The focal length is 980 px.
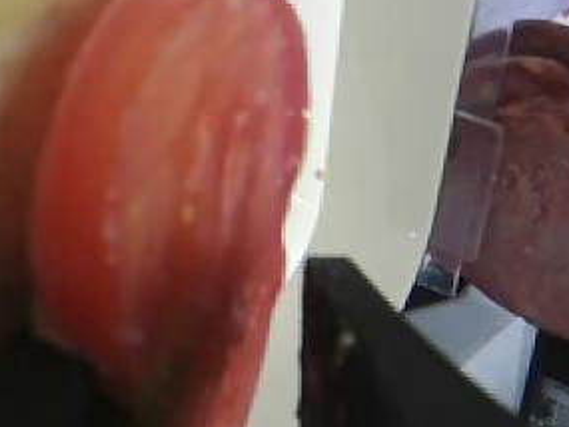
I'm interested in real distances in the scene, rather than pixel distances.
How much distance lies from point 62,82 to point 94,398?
0.107 feet

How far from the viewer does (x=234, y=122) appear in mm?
111

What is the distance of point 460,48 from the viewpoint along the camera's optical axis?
0.644ft

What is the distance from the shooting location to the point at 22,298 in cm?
10.6

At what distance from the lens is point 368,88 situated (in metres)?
0.207

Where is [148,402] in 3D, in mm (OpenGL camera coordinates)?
(-15, -20, -106)

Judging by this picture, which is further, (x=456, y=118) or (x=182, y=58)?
(x=456, y=118)

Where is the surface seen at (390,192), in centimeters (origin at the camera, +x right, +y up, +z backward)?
(2.4, 0.5, -22.2)

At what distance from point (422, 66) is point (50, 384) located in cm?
13.1

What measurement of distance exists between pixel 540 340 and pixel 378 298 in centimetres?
33.6

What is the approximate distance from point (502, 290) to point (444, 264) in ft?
0.049

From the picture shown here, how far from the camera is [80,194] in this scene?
0.093 meters

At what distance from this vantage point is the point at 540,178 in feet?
0.734

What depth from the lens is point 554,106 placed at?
22.0 cm

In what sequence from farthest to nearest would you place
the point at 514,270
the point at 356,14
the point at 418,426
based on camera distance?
the point at 514,270, the point at 356,14, the point at 418,426

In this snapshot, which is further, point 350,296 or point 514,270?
point 514,270

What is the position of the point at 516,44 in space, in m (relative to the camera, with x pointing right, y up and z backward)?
(0.056, 0.041, -0.239)

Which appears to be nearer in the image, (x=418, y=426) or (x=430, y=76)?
(x=418, y=426)

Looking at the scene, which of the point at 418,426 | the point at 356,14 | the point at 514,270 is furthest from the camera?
the point at 514,270

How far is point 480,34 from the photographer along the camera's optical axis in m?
0.197

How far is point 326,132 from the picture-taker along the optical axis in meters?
0.216

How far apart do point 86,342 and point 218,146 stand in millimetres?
27
